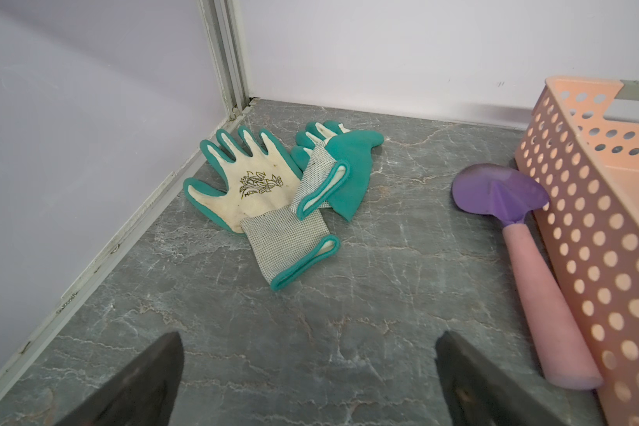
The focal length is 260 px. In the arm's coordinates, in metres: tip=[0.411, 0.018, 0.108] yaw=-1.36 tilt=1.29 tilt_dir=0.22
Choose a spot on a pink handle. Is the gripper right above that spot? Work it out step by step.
Pink handle: at (568, 365)
Going straight down, the gripper lands at: (308, 409)
Error right in the picture ≈ 0.156 m
Error up in the picture ≈ 0.016 m
Picture right, in the arm's axes = (cos(yaw), sin(yaw)) = (cos(-1.36), sin(-1.36)) = (0.209, -0.978)
Picture up, in the arm's axes = (-sin(yaw), cos(yaw)) = (0.978, 0.209)
Move = error right × picture right + error up × picture up = 0.156 × (0.209, -0.978) + 0.016 × (0.978, 0.209) = (0.048, -0.149) m
New position = tip + move = (0.411, 0.018) + (0.048, -0.149) = (0.459, -0.131) m
Distance to move = √(0.048² + (-0.149)²) = 0.157 m
Lined up (within 0.02 m)? 0.157 ≥ 0.02, so no
